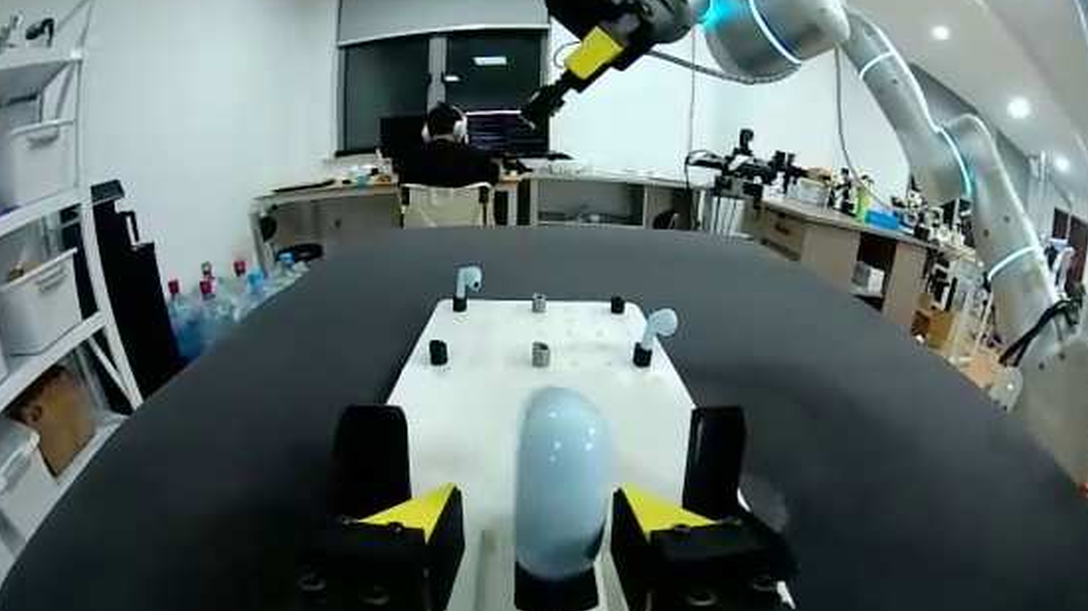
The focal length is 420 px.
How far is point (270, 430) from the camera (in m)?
0.18
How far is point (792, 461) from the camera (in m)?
0.17
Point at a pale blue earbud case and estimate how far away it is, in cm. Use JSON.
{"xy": [556, 479], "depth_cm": 9.0}
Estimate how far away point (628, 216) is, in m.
2.69
